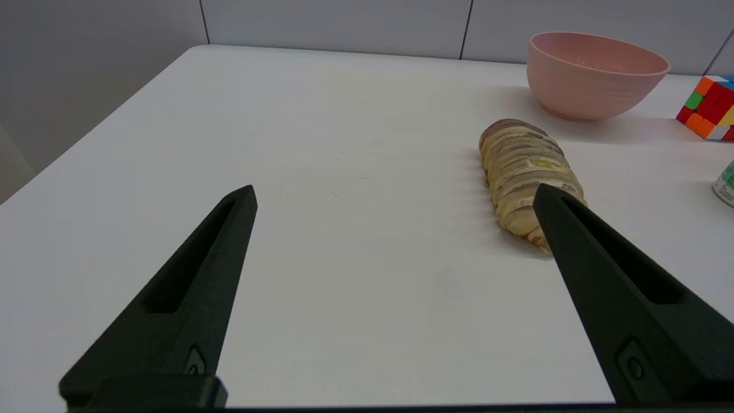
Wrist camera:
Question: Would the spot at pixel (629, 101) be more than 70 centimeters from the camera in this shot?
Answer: Nope

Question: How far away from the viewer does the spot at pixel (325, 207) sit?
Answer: 29.9 centimeters

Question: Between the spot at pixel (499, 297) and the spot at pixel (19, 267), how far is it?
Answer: 31.2 centimeters

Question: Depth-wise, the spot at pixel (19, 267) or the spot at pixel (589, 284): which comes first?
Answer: The spot at pixel (589, 284)

